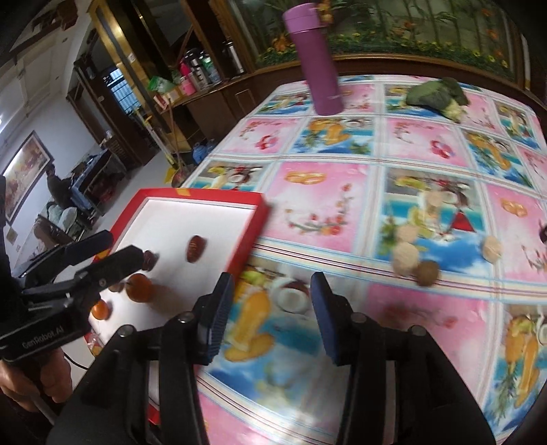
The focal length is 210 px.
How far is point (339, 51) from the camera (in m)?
0.837
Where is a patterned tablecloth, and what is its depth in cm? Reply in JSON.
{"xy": [342, 205], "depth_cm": 21.5}
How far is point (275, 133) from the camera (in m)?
0.367
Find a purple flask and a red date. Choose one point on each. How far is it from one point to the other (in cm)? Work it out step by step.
Purple flask: pixel (316, 59), depth ~ 27.0 cm
Red date: pixel (195, 248), depth ~ 22.3 cm
Difference across the image ~ 34.8 cm
Depth difference = 27.0 - 22.3 = 4.7 cm
Straight-line distance = sqrt(difference across the image**2 + depth difference**2) = sqrt(34.8**2 + 4.7**2) = 35.1 cm
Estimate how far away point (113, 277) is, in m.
0.099
